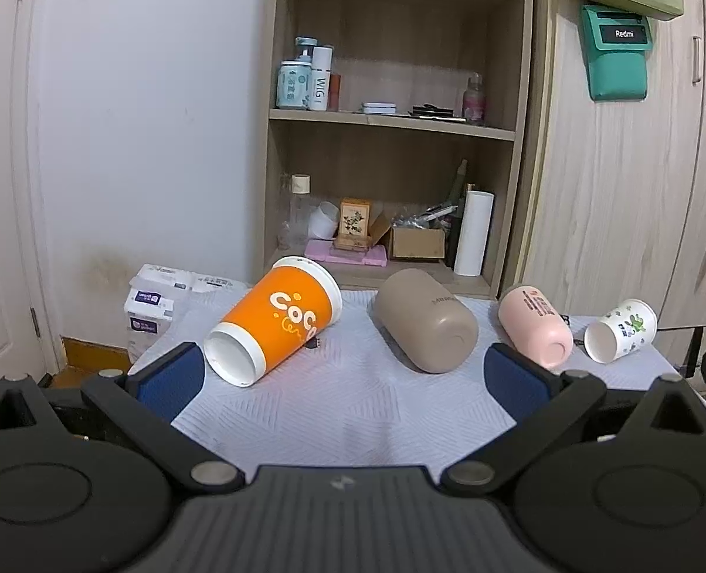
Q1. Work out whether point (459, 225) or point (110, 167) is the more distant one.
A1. Point (110, 167)

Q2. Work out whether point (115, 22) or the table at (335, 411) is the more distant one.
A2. Point (115, 22)

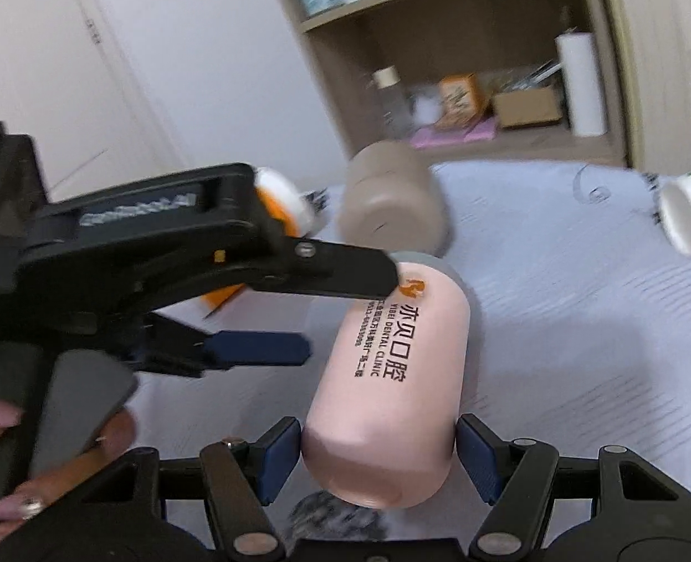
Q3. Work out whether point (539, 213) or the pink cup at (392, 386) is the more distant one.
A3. Point (539, 213)

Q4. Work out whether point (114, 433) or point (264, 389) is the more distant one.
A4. Point (264, 389)

